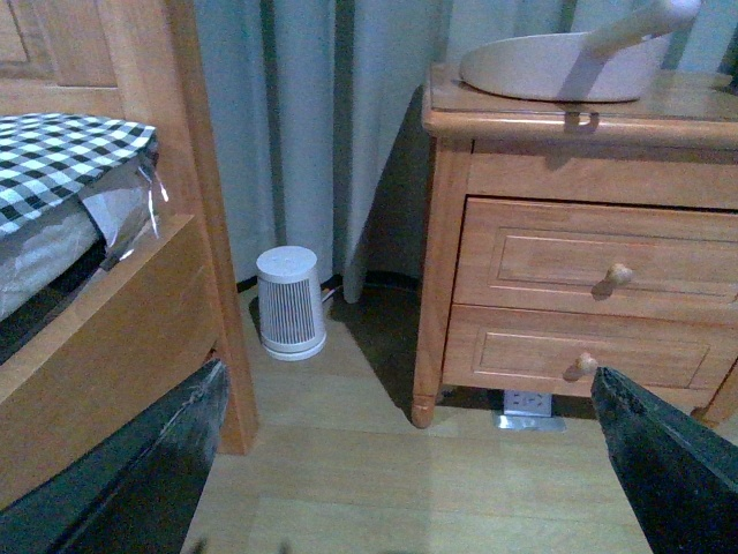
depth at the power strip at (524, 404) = 0.797 m.
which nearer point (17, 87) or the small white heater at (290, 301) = Point (17, 87).
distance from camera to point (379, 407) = 0.799 m.
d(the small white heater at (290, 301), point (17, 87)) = 0.508 m.
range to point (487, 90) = 0.554 m.
